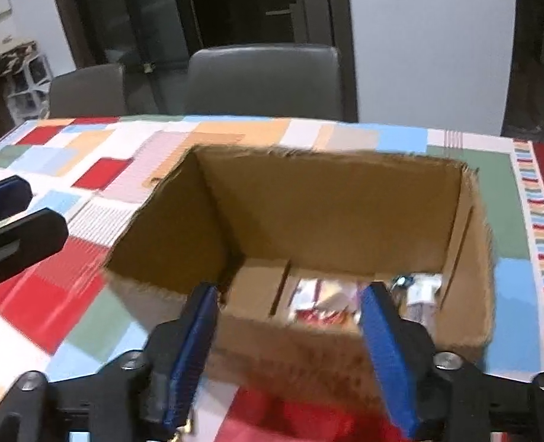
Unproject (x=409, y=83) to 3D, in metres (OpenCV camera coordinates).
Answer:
(0.513, -0.509, 1.230)

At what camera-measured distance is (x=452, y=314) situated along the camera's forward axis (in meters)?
0.246

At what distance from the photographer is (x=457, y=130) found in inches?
50.24

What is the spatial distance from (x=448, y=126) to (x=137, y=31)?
1.550m

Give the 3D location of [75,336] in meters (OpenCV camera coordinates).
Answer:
(-0.224, 0.135, 0.360)

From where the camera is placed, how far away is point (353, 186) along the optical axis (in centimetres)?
28.1

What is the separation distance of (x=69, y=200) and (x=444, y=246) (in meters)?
0.580

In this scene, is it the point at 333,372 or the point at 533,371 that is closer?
the point at 333,372

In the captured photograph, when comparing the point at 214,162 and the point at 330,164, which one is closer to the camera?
the point at 330,164

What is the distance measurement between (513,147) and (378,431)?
0.464 meters

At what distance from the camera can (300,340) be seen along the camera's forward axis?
17.8 centimetres

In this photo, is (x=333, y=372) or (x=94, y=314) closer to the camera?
(x=333, y=372)

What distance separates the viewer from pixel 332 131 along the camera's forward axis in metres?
0.589

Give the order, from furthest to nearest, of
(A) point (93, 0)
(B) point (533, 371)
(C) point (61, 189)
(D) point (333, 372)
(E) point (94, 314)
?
(A) point (93, 0), (C) point (61, 189), (E) point (94, 314), (B) point (533, 371), (D) point (333, 372)

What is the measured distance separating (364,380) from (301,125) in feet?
1.621

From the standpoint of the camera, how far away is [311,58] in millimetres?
639

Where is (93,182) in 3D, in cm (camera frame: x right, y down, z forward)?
(-32.1, -6.4, 60.0)

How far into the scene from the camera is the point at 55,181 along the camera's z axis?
635 mm

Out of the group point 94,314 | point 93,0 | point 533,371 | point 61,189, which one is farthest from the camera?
point 93,0

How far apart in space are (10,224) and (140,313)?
137 millimetres

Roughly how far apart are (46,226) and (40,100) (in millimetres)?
2270

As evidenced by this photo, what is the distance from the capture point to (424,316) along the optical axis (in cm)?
29.6

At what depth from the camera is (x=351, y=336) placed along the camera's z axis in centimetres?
16.0
